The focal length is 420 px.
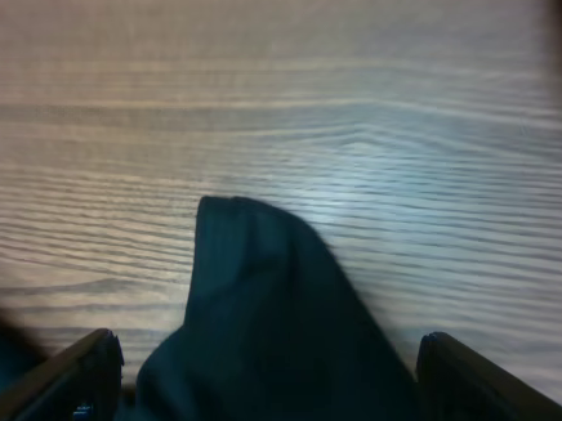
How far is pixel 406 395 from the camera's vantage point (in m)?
0.185

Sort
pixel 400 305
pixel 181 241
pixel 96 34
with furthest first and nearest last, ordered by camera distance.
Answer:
pixel 96 34 → pixel 181 241 → pixel 400 305

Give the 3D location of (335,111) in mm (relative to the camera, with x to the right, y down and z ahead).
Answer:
(27, -50, 209)

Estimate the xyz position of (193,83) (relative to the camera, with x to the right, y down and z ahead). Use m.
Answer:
(-0.047, -0.069, 0.224)

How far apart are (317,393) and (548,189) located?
138 mm

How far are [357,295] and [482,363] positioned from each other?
4.81 inches

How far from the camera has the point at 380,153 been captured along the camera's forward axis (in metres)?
0.203

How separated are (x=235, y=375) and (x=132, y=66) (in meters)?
0.174

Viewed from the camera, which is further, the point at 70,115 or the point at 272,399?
the point at 70,115

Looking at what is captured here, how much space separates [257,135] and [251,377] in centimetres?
11.8

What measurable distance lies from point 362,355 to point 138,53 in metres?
0.198

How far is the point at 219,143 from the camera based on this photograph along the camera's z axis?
21.7 centimetres

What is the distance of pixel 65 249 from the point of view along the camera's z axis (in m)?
0.225

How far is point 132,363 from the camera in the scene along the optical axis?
0.211 metres

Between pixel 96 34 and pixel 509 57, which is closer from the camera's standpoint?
pixel 509 57

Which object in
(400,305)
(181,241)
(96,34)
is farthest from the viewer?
(96,34)

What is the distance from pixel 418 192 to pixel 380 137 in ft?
0.105

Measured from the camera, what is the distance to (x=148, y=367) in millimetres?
205

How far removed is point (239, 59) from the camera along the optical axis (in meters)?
0.221

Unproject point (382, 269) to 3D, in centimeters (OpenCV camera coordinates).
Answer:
(4.7, 2.7, 19.7)

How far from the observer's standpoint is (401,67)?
0.206m

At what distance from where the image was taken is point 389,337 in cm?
19.3

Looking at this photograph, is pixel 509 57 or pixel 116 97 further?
pixel 116 97
